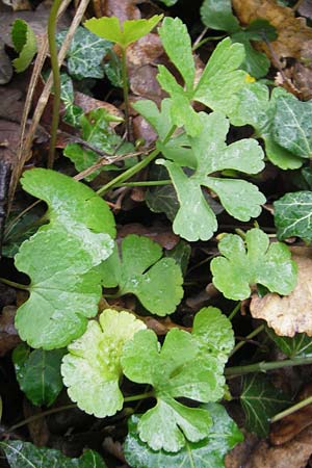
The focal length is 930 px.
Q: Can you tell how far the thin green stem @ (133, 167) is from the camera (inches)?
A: 11.6
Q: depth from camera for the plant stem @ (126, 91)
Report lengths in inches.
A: 12.2
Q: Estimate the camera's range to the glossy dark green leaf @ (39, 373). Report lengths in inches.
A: 10.8
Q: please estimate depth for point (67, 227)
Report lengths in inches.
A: 10.8
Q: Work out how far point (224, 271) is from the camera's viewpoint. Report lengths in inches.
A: 11.1
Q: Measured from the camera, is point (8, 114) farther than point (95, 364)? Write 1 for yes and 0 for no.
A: 1
